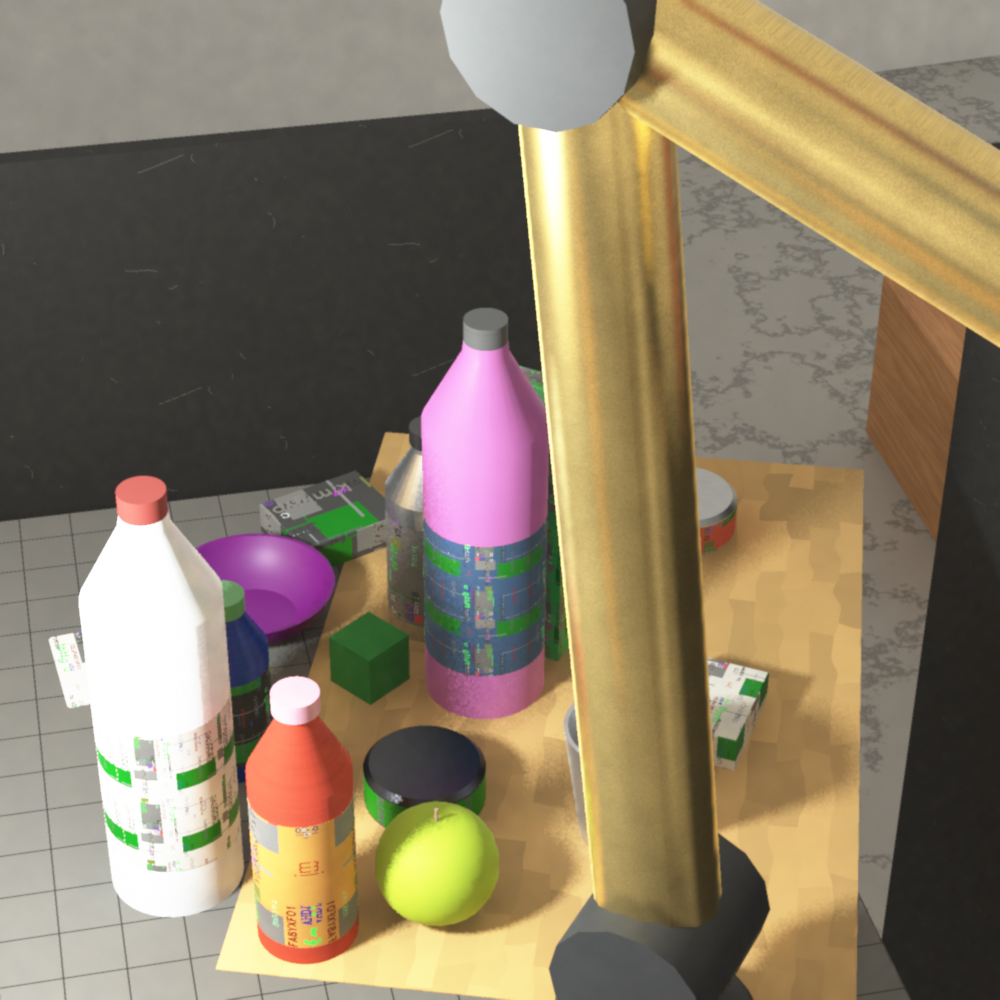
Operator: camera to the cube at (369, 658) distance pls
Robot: 171 cm
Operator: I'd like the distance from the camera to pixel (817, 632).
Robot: 181 cm
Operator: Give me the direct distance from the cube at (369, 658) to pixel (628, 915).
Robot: 42 cm
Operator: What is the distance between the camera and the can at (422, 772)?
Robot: 162 cm
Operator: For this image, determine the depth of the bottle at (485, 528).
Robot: 162 cm
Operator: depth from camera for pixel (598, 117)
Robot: 106 cm
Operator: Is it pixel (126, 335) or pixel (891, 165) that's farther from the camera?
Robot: Pixel (126, 335)
